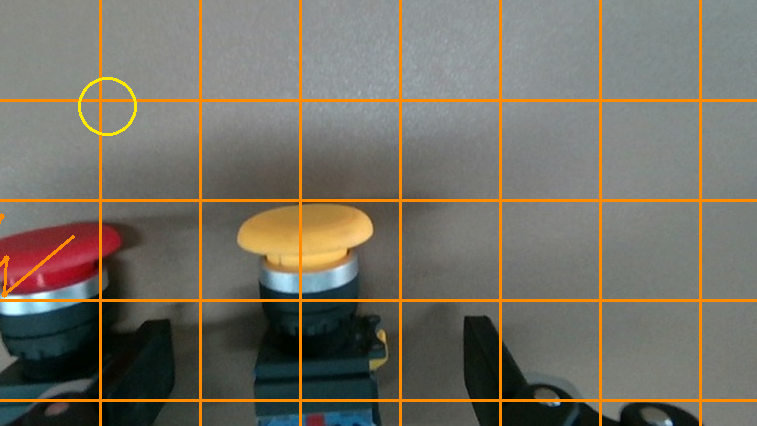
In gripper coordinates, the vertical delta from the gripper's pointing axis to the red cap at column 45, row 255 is 0.032 metres up.
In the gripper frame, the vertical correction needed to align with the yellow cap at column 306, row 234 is 0.037 metres up.
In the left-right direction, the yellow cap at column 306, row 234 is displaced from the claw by 0.002 metres to the left.
